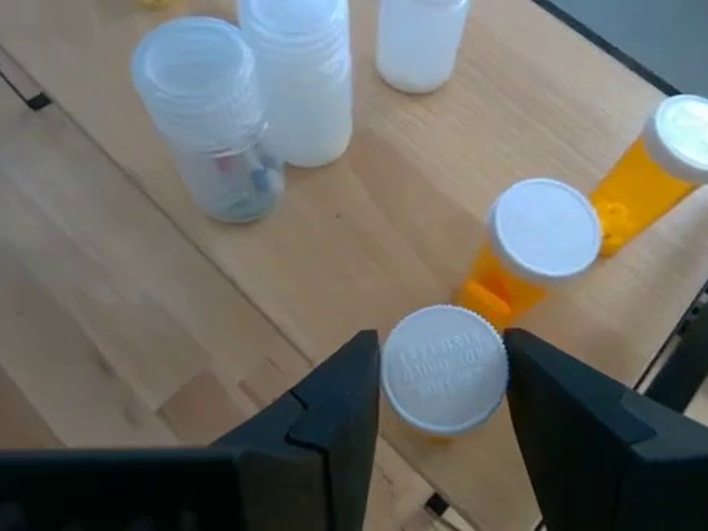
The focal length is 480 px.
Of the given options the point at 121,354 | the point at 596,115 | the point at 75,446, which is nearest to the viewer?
the point at 596,115

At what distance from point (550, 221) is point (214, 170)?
10.0 centimetres

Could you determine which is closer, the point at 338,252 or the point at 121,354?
the point at 338,252

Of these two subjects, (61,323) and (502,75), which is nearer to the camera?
(502,75)

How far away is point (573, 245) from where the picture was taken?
0.358 feet

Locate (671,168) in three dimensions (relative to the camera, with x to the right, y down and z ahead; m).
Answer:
(0.089, -0.027, 0.125)

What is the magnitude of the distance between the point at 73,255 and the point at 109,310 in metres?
0.048

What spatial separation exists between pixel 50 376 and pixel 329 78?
0.259 meters

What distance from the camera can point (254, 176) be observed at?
160mm

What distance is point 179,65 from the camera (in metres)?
0.129

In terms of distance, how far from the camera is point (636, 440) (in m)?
0.056

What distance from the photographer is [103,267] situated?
0.328 m

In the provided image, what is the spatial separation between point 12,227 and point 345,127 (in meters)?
0.275

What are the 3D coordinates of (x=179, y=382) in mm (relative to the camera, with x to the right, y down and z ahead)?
(-104, 71, 300)

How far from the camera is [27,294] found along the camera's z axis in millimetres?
320

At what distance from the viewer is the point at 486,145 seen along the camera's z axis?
19.4cm

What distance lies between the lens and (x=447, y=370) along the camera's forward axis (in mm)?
94

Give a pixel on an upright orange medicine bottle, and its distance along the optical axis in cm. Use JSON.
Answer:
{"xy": [441, 373], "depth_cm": 9.4}
